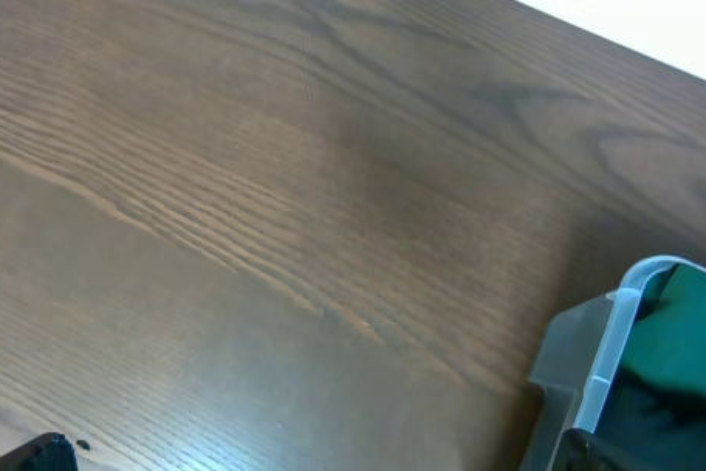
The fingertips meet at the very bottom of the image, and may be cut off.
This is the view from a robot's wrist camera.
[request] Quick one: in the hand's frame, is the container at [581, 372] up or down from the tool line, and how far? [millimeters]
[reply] 118 millimeters down
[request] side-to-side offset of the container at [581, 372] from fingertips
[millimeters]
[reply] 175 millimeters to the right
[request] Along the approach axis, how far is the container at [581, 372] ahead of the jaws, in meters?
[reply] 0.186 meters
